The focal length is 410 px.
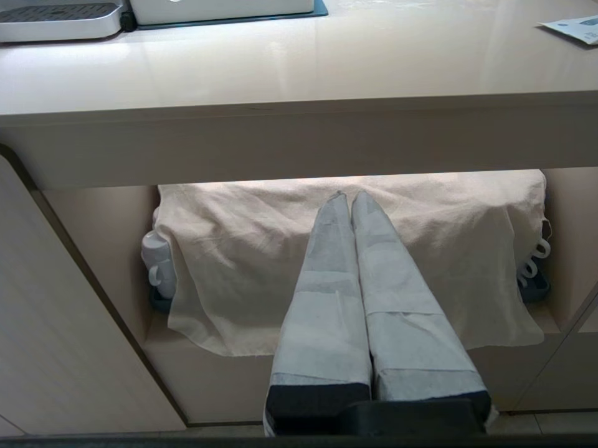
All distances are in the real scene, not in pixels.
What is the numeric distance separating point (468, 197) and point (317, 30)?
1.256 ft

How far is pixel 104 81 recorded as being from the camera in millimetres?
485

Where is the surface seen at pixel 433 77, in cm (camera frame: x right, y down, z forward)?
(15.0, -16.4, 44.4)

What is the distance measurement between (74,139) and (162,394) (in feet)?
2.02

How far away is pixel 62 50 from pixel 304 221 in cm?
44.7

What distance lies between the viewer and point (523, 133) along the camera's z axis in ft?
1.44

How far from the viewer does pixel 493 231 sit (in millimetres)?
692

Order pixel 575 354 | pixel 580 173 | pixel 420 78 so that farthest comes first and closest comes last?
pixel 575 354 > pixel 580 173 > pixel 420 78

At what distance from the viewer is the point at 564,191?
0.71 meters

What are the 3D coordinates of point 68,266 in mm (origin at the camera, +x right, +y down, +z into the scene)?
(-329, 61, 587)

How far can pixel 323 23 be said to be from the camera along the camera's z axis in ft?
1.98

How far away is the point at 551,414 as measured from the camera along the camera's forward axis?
0.99 m

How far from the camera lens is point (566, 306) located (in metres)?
0.72

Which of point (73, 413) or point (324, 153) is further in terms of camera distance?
point (73, 413)

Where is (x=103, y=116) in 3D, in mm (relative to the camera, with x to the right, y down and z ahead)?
(-204, -114, 433)

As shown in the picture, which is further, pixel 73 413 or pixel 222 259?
pixel 73 413

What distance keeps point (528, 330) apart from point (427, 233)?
0.28m

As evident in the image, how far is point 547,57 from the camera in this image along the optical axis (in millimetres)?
469

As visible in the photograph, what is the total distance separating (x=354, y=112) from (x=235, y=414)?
83.0 cm

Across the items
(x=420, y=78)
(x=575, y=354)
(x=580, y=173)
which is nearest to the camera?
(x=420, y=78)

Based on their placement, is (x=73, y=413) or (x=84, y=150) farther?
(x=73, y=413)

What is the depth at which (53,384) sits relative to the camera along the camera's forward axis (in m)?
0.84

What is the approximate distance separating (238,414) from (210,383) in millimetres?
171
